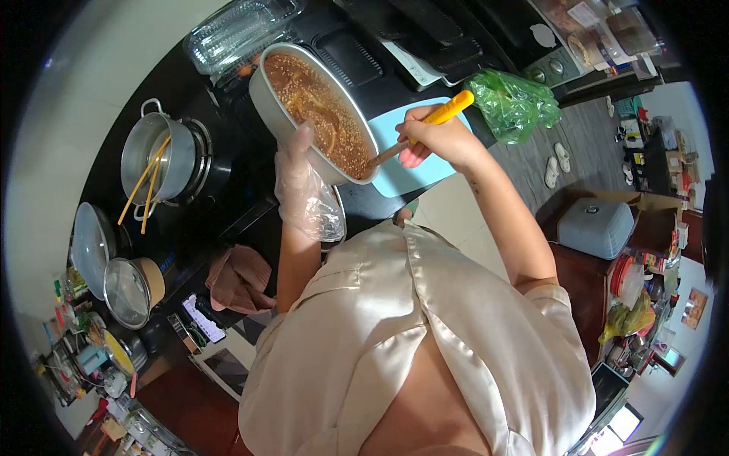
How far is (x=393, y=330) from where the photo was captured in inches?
7.90

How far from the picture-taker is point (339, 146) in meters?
0.280

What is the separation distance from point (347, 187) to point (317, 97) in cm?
28.1

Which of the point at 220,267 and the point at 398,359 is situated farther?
the point at 220,267

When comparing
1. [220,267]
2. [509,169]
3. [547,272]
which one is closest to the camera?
[547,272]

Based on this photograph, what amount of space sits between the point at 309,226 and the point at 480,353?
0.251m

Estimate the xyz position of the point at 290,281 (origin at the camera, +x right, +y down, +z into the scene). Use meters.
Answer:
(-0.112, 0.074, 0.343)

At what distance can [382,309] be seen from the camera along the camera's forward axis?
0.214 m

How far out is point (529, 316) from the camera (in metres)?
0.191

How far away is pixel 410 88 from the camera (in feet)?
1.543

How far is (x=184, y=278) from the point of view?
1.627 feet

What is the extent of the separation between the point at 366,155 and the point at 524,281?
301 mm

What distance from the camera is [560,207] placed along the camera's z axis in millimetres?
1349

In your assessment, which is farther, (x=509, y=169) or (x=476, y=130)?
(x=509, y=169)

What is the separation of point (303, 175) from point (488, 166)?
21.9cm

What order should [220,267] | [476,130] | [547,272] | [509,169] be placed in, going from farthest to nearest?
1. [509,169]
2. [476,130]
3. [220,267]
4. [547,272]

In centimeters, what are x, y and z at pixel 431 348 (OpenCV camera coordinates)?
(6.2, 10.5, 18.9)

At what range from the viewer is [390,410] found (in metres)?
0.145

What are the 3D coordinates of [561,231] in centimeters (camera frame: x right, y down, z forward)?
(120.4, -0.9, 104.1)

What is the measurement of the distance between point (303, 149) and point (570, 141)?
7.320 ft

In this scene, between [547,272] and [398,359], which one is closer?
[398,359]

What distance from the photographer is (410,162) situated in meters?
0.300

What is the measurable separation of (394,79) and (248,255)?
21.91 inches
